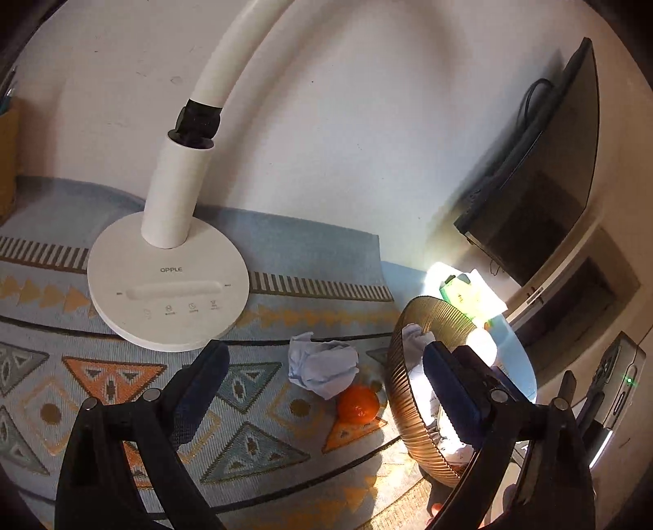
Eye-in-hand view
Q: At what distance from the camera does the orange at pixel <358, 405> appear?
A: Approximately 188 millimeters.
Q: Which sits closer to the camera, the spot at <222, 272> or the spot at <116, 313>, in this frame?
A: The spot at <116, 313>.
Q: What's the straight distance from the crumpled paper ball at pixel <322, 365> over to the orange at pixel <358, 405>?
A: Approximately 51 millimeters.
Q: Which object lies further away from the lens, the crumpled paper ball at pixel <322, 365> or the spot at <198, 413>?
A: The crumpled paper ball at pixel <322, 365>.
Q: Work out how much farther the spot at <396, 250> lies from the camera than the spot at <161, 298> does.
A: Approximately 330 millimeters.
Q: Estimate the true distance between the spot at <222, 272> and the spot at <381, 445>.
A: Approximately 227 millimeters.
